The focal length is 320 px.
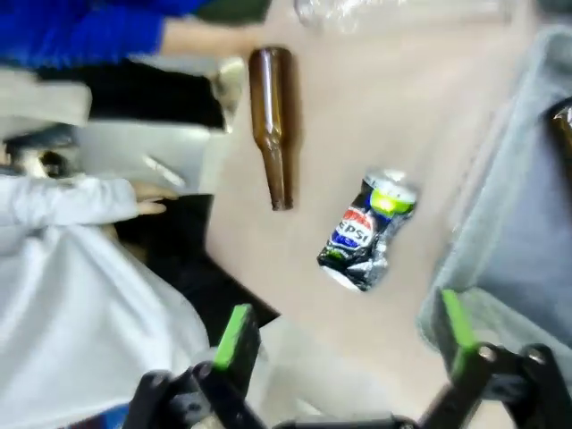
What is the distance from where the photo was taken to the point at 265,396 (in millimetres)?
1992

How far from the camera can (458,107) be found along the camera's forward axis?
0.887 ft

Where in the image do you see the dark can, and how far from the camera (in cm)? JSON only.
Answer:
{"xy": [365, 235], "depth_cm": 31.1}

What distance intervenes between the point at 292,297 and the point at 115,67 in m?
1.114

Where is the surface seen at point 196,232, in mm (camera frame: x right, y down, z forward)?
(-160, 24, 563)

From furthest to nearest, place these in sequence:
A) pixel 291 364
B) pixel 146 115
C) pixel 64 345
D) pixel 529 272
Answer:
1. pixel 291 364
2. pixel 146 115
3. pixel 64 345
4. pixel 529 272

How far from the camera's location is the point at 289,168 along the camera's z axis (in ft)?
1.221

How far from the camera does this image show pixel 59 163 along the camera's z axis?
354.8 cm

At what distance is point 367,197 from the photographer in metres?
0.287

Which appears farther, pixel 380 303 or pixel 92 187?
pixel 92 187

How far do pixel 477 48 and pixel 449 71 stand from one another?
0.040 metres

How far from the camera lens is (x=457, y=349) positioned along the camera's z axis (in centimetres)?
9.9

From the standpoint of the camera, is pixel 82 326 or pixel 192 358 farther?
pixel 192 358

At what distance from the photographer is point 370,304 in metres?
0.359

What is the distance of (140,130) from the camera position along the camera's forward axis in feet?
8.036

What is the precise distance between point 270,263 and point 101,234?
0.245 m

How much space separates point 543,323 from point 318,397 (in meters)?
1.740

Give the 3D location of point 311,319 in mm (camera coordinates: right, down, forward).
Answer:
(34, 133, 415)
